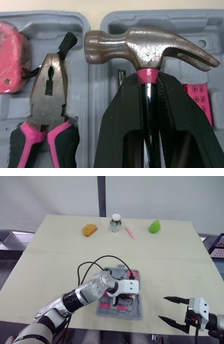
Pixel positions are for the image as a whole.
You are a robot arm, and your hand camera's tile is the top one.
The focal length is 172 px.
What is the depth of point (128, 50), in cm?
9.6
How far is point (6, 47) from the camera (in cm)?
13.9
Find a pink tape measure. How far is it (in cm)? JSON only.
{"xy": [8, 63], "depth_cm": 13.6}
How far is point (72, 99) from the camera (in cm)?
13.4
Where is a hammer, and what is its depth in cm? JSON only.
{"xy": [144, 48], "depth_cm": 9.5}
